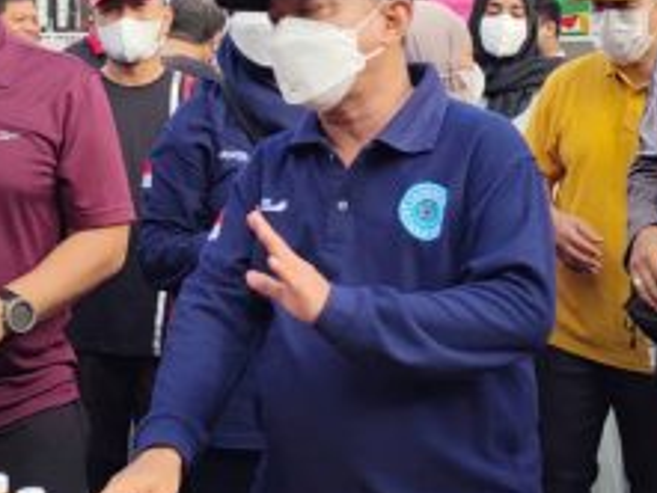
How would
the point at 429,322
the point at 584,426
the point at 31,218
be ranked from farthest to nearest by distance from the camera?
the point at 584,426 → the point at 31,218 → the point at 429,322

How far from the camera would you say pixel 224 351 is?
2745mm

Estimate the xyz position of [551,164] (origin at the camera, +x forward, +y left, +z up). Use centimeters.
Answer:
(444, -71, 26)

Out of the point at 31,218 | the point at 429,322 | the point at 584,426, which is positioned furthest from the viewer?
the point at 584,426

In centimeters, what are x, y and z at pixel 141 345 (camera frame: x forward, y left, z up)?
(461, 62, -33)

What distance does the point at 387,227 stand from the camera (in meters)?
2.56

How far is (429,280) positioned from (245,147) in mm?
1524

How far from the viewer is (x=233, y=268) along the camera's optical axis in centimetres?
277

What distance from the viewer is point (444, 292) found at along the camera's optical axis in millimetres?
2414

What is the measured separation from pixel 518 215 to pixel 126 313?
230 centimetres

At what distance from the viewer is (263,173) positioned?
276 cm

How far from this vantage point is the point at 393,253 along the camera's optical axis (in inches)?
101

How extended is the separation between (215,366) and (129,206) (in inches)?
25.9

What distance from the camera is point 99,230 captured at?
3.17 meters

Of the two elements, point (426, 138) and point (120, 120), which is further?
point (120, 120)

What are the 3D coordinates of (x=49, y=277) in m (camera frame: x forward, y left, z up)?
(3.04, 0.61, -0.07)

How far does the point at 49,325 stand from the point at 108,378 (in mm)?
1630

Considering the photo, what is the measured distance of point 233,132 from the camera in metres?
3.99

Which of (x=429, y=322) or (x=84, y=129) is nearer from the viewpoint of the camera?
(x=429, y=322)

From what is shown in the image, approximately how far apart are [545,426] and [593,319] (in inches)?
15.2

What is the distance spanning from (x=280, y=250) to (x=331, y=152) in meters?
0.39

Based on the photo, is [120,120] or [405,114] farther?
[120,120]

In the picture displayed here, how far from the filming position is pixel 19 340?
3.04 metres
